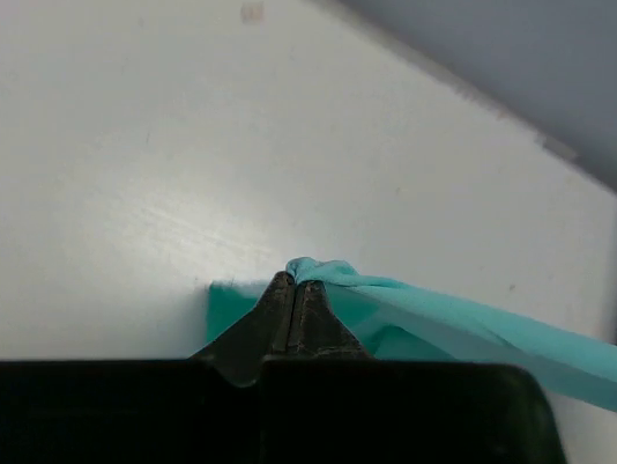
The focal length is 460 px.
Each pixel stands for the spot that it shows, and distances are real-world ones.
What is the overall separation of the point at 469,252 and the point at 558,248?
162 mm

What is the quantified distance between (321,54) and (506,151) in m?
0.29

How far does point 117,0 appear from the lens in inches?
18.23

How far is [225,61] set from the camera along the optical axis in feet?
1.62

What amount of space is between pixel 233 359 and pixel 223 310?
38.4 cm

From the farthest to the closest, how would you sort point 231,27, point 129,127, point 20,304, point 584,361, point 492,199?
point 492,199
point 231,27
point 129,127
point 20,304
point 584,361

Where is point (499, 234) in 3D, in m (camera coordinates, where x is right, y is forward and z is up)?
(0.255, 0.599, -0.003)

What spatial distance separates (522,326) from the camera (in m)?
0.17

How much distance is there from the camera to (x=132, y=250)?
16.97 inches

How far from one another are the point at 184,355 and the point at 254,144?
0.752 feet

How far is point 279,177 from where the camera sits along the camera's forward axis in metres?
0.50

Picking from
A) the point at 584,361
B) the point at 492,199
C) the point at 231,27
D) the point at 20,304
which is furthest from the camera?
the point at 492,199

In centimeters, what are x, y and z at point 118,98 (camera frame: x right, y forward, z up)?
(-18.7, 44.8, 13.1)

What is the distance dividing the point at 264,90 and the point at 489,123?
1.061 feet

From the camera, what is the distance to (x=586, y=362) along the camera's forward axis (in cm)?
18.3

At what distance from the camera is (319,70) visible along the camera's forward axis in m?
0.54

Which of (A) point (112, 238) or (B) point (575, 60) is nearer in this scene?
(A) point (112, 238)

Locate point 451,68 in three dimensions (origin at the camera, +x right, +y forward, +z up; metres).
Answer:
(0.196, 0.617, 0.223)

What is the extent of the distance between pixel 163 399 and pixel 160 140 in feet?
1.50

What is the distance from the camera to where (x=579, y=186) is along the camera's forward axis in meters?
0.67

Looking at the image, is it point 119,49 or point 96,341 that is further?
point 119,49

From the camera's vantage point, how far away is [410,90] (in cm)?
58.2

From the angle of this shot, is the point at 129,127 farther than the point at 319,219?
No
